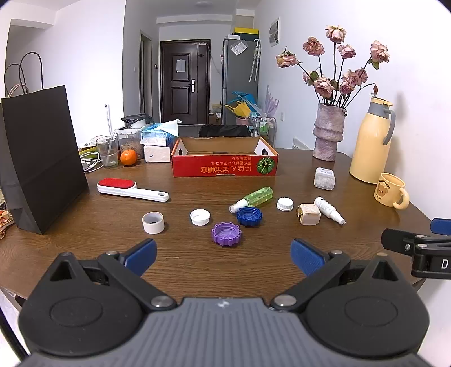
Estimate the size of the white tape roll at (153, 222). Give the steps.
Actual span ≈ 4.7 cm
Edge pixels: (142, 226), (164, 220)
Apparent span = √((164 − 142)² + (226 − 220)²) = 23 px
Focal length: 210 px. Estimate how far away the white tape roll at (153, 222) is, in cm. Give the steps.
Distance = focal length × actual span / apparent span = 210 × 4.7 / 23 = 42.9 cm
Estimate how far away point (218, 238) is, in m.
0.386
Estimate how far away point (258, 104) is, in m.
3.105
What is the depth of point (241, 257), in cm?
36.9
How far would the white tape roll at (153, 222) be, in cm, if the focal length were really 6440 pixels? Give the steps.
Distance = focal length × actual span / apparent span = 6440 × 4.7 / 23 = 1316.0 cm
